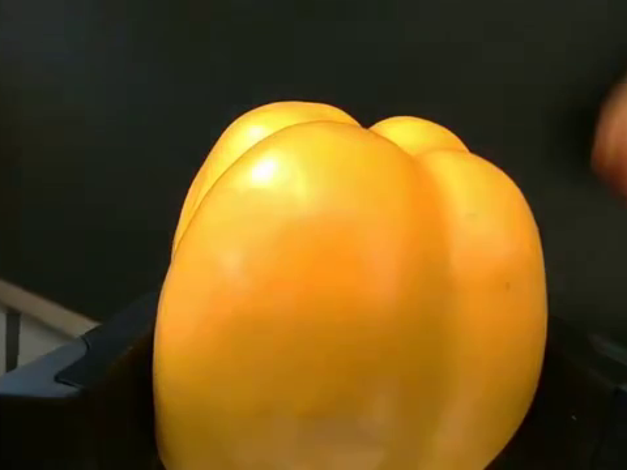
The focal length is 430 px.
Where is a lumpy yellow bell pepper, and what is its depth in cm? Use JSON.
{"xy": [353, 287], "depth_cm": 5.7}
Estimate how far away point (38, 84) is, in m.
0.35
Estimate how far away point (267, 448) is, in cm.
6.3
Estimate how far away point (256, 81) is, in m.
0.30
